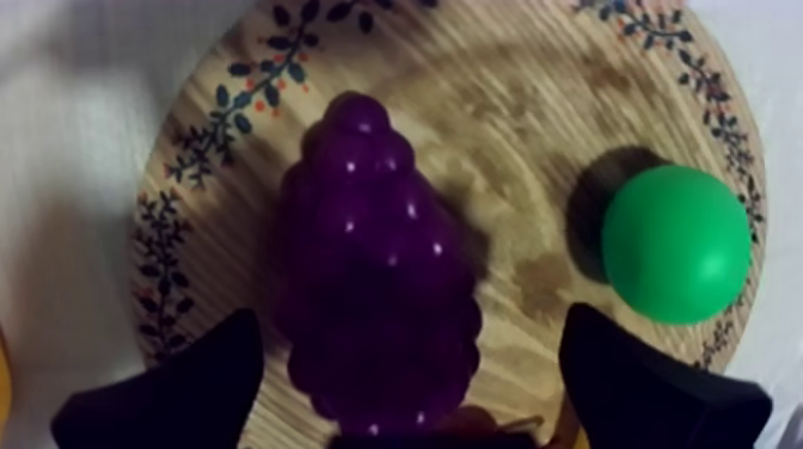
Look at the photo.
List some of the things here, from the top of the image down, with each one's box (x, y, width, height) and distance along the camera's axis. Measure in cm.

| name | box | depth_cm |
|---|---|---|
| round wooden plate | [131, 0, 635, 448] | 17.9 |
| purple toy grapes | [278, 94, 204, 341] | 13.9 |
| green ball | [602, 166, 148, 158] | 14.7 |

